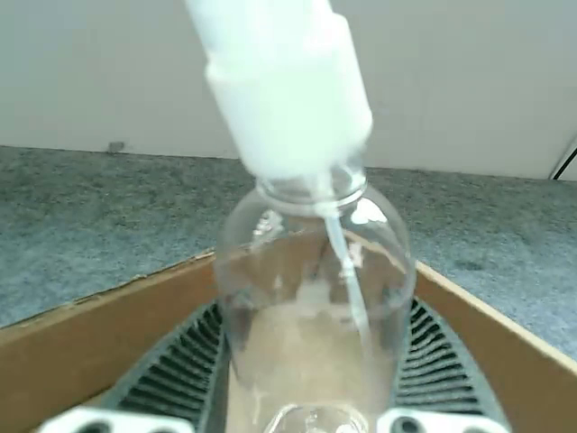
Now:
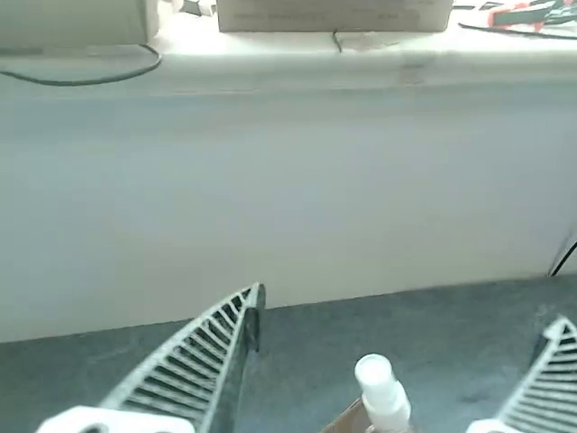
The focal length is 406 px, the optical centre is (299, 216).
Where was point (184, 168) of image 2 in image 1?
out of view
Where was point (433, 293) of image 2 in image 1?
[417, 174]
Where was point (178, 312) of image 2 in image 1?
[69, 133]
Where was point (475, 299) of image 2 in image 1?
[468, 185]
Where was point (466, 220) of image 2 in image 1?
[477, 66]
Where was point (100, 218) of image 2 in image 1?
out of view
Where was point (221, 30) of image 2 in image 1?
out of view
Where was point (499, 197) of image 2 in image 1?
[522, 38]
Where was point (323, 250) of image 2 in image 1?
hidden
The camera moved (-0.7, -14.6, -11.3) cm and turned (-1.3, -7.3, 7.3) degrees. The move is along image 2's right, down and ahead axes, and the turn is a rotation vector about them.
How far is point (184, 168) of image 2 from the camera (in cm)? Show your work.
In image 1: out of view, so can't triangulate
Estimated depth ≈ 33.6 cm
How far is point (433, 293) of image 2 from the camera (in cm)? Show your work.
In image 1: (417, 174)
Lens distortion: small
Corrected for the turn = (417, 174) rotated by (1.3, 7.3, -7.3) degrees = (469, 144)
Disparity in y = 144 − 293 = -149 px
Pixels from centre = 144 − 216 = -72 px
Depth = (focal length × move down − pixels from centre × move ahead) / disparity = (406 × (-14.6) − (-72) × (-11.3)) / (-149) = (-5927.6 − 813.6) / (-149) = -6741.2 / (-149) = 45.2 cm
